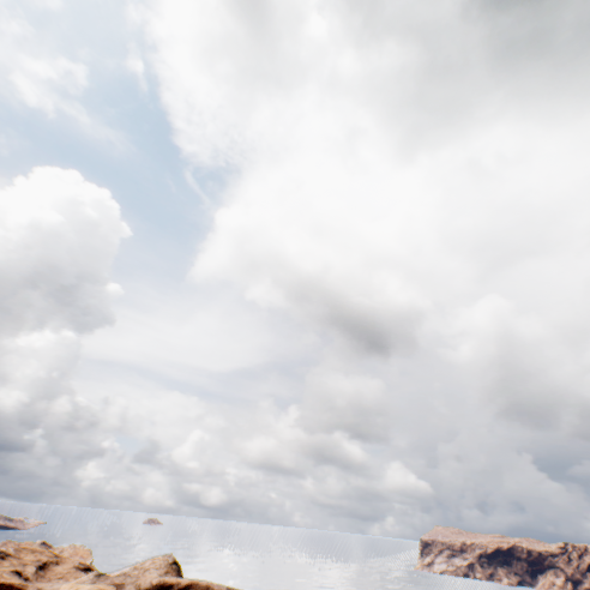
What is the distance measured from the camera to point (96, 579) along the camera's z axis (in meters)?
37.8

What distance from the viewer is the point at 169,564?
141ft

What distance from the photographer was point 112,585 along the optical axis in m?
35.5

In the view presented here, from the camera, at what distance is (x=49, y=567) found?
166ft

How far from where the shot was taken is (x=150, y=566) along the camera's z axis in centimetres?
4226

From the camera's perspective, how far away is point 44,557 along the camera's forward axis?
171 feet

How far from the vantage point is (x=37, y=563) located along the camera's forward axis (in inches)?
1950

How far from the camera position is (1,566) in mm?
40660

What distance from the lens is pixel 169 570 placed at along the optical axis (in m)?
42.2
